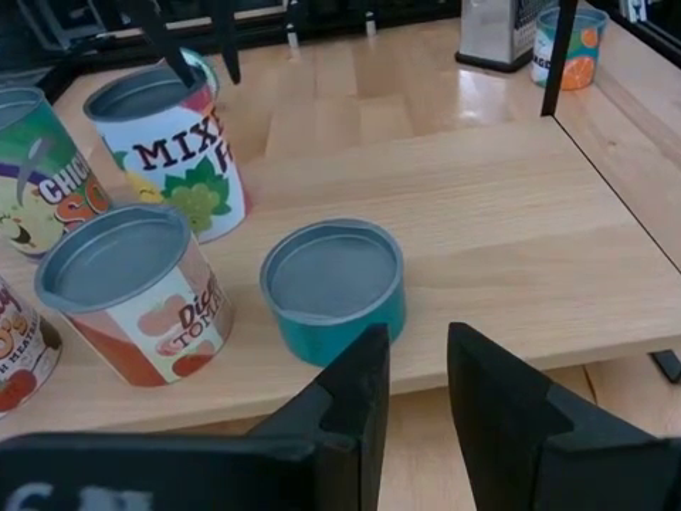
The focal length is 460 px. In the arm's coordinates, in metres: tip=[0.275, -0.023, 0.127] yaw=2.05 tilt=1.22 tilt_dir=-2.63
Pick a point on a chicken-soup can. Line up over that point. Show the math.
Chicken-soup can: pixel (0, 162)
Spot straight below the gripper: below the picture
Gap right in the picture ~ -0.204 m
Gap up in the picture ~ 0.142 m
Picture right, in the arm's axes = (cos(yaw), sin(yaw)) = (cos(2.05), sin(2.05)) = (-0.461, 0.887)
Picture up, in the arm's axes = (-sin(yaw), cos(yaw)) = (-0.887, -0.461)
Move = gap right * picture right + gap up * picture up = -0.204 * (-0.461, 0.887) + 0.142 * (-0.887, -0.461) = (-0.032, -0.246) m
Target = tip + move = (0.275, -0.023) + (-0.032, -0.246) = (0.243, -0.269) m
Length of the move = sqrt((-0.032)**2 + (-0.246)**2) = 0.248 m
Lined up before the move (within 0.02 m)? 0.248 >= 0.02, so no
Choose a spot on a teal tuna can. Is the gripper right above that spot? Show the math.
Teal tuna can: pixel (334, 290)
Spot straight below the gripper: below the picture
Gap right in the picture ~ -0.032 m
Gap up in the picture ~ 0.077 m
Picture right, in the arm's axes = (cos(yaw), sin(yaw)) = (cos(2.05), sin(2.05)) = (-0.461, 0.887)
Picture up, in the arm's axes = (-sin(yaw), cos(yaw)) = (-0.887, -0.461)
Move = gap right * picture right + gap up * picture up = -0.032 * (-0.461, 0.887) + 0.077 * (-0.887, -0.461) = (-0.054, -0.064) m
Target = tip + move = (0.275, -0.023) + (-0.054, -0.064) = (0.221, -0.087) m
Length of the move = sqrt((-0.054)**2 + (-0.064)**2) = 0.084 m
Lined up (within 0.02 m)? 0.084 >= 0.02, so no
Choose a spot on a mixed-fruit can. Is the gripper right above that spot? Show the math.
Mixed-fruit can: pixel (178, 156)
Spot straight below the gripper: below the picture
Gap right in the picture ~ -0.114 m
Gap up in the picture ~ 0.148 m
Picture right, in the arm's axes = (cos(yaw), sin(yaw)) = (cos(2.05), sin(2.05)) = (-0.461, 0.887)
Picture up, in the arm's axes = (-sin(yaw), cos(yaw)) = (-0.887, -0.461)
Move = gap right * picture right + gap up * picture up = -0.114 * (-0.461, 0.887) + 0.148 * (-0.887, -0.461) = (-0.079, -0.169) m
Target = tip + move = (0.275, -0.023) + (-0.079, -0.169) = (0.196, -0.192) m
Length of the move = sqrt((-0.079)**2 + (-0.169)**2) = 0.187 m
Lined up (within 0.02 m)? 0.187 >= 0.02, so no
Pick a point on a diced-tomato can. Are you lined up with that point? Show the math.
Diced-tomato can: pixel (135, 297)
Spot straight below the gripper: below the picture
Gap right in the picture ~ -0.104 m
Gap up in the picture ~ 0.054 m
Picture right, in the arm's axes = (cos(yaw), sin(yaw)) = (cos(2.05), sin(2.05)) = (-0.461, 0.887)
Picture up, in the arm's axes = (-sin(yaw), cos(yaw)) = (-0.887, -0.461)
Move = gap right * picture right + gap up * picture up = -0.104 * (-0.461, 0.887) + 0.054 * (-0.887, -0.461) = (0.000, -0.117) m
Target = tip + move = (0.275, -0.023) + (0.000, -0.117) = (0.275, -0.140) m
Length of the move = sqrt(0.000**2 + (-0.117)**2) = 0.117 m
Lined up (within 0.02 m)? 0.117 >= 0.02, so no
